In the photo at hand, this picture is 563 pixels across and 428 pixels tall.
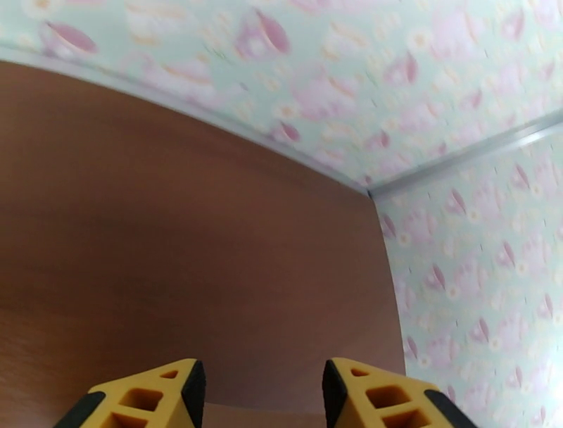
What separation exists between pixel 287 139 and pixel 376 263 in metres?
0.312

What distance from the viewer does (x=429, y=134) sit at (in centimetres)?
48.4

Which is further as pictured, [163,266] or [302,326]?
[302,326]

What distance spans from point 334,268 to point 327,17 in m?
0.323

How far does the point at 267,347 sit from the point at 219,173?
0.174 m

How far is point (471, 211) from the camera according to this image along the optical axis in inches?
23.03

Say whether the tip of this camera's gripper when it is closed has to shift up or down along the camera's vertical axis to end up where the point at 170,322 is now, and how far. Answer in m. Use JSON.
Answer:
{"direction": "down", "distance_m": 0.024}

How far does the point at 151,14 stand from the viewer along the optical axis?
0.185 meters

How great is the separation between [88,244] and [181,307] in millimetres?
83

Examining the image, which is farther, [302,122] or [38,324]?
[302,122]

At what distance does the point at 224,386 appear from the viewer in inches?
8.35

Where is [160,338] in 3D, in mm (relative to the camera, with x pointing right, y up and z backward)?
(-74, -82, -187)

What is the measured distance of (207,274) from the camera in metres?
0.239

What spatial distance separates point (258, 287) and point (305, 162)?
0.875 feet

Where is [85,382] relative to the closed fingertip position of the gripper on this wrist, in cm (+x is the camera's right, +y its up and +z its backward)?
(-11.3, -4.9, -4.2)

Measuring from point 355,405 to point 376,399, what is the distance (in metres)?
0.014

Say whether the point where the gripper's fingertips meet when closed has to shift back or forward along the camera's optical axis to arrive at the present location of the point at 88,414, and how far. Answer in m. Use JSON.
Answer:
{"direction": "back", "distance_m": 0.041}

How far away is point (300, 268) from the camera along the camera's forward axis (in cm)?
34.7

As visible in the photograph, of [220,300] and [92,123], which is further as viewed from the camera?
[220,300]

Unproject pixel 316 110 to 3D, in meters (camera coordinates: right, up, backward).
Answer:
(0.067, 0.150, -0.380)

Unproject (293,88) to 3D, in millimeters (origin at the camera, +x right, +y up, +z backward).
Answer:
(31, 158, -327)

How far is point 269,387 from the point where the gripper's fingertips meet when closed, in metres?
0.191

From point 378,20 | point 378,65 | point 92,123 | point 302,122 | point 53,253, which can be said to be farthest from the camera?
point 302,122

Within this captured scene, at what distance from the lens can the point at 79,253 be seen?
0.160 metres

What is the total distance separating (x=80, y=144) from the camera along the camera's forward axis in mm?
178

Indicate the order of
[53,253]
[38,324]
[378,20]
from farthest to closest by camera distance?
[378,20] → [53,253] → [38,324]

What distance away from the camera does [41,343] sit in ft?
0.394
